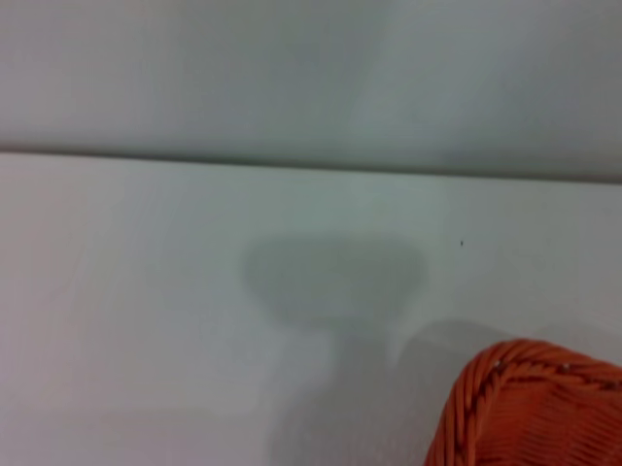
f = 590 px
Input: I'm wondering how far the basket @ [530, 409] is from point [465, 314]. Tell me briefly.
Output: Around 3.0 inches, point to point.
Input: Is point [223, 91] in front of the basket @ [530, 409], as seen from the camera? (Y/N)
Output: N
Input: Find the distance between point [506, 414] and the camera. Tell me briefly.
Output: Somewhere near 10.2 inches.
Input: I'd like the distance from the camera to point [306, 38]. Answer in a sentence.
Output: Its depth is about 11.4 inches.
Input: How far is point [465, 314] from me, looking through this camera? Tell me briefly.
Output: Depth: 13.0 inches.
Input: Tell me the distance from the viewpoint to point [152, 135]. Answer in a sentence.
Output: I'd say 14.4 inches.
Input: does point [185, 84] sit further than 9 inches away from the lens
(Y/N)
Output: Y
